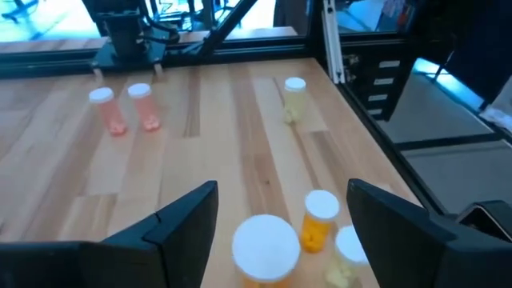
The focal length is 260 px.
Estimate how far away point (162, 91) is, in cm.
43.9
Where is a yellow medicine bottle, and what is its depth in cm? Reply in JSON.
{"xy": [322, 204], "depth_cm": 19.8}
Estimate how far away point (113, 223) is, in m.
0.255
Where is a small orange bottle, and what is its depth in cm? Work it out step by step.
Location: (139, 90)
Edges: (137, 84), (150, 130)
Size in the image = √((150 − 137)² + (130 − 84)²) = 48 px
Real size ≈ 6.5 cm
Distance from the camera = focal length × real size / size in the image = 260 × 6.5 / 48 = 35.2 cm
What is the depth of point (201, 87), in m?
0.449
